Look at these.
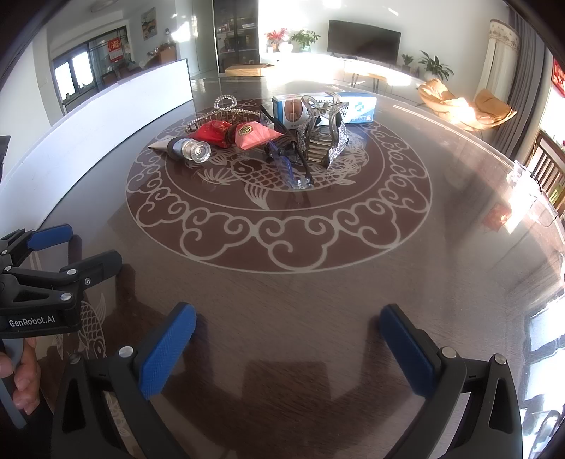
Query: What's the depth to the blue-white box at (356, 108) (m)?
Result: 0.225 meters
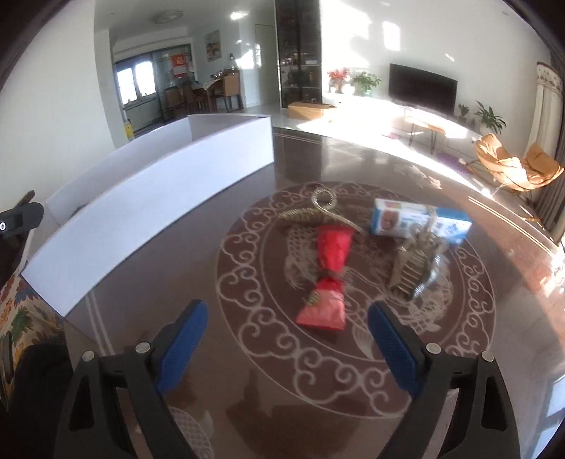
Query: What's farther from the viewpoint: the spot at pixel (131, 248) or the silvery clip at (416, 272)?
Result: The spot at pixel (131, 248)
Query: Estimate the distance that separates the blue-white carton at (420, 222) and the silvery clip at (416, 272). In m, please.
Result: 0.070 meters
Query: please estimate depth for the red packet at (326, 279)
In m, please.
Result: 0.206 meters
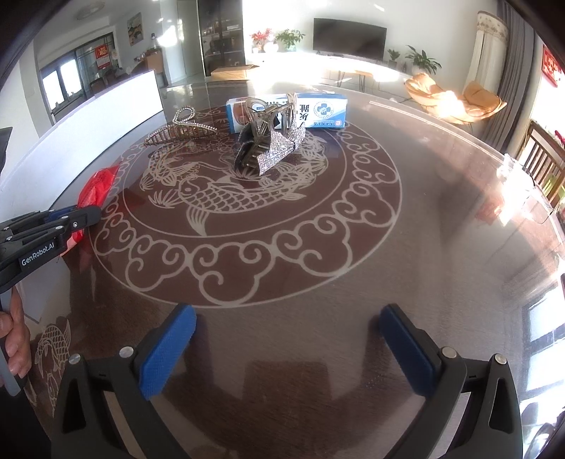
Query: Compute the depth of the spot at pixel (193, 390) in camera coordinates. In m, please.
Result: 0.081 meters
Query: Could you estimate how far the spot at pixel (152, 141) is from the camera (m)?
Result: 0.234 meters
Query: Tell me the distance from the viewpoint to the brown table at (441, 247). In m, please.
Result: 0.132 meters
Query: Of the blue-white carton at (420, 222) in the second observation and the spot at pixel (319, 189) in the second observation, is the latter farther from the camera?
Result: Yes
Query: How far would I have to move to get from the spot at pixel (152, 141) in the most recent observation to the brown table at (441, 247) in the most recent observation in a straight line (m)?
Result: 0.351 meters
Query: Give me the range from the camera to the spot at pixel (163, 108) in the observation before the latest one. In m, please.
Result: 3.846 meters
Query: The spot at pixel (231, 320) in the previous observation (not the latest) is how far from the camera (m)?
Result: 0.197 meters
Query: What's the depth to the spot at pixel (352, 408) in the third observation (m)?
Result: 0.077 meters
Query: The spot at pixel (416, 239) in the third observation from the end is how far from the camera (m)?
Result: 0.136 meters
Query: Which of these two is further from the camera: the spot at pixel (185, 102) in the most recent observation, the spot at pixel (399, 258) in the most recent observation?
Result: The spot at pixel (185, 102) in the most recent observation
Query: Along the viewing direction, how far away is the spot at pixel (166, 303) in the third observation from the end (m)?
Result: 0.109 meters
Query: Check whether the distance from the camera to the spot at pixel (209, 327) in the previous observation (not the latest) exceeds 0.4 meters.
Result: No
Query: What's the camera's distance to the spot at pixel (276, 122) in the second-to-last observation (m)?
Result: 2.597 meters
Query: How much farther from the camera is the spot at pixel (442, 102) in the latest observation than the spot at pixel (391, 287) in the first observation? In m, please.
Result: 0.909 meters
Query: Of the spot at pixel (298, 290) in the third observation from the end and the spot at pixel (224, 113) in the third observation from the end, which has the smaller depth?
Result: The spot at pixel (298, 290) in the third observation from the end
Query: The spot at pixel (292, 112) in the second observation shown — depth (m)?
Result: 2.680 meters
